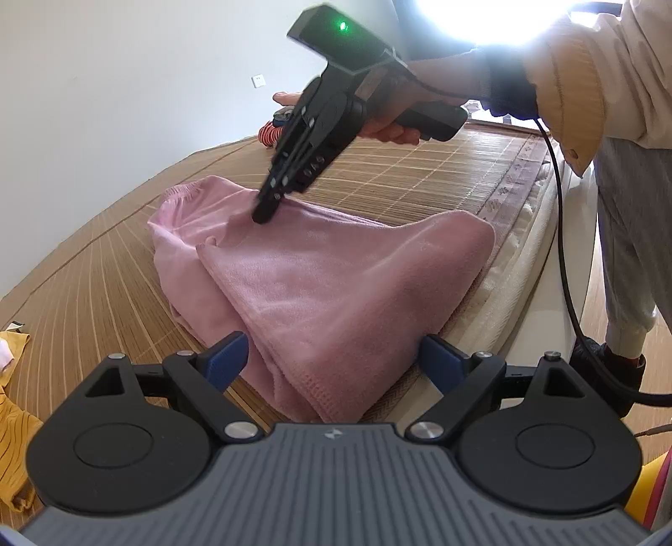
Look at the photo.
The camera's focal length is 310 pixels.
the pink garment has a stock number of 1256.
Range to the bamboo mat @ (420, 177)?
about 32.9 cm
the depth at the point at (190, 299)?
about 22.6 cm
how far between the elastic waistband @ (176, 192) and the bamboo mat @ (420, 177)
about 37.0 cm
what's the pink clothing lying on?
a bamboo mat
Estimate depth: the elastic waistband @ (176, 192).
about 45.2 cm
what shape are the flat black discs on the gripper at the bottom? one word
round
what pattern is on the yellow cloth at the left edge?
thin dark stripes
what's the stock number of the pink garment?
1256
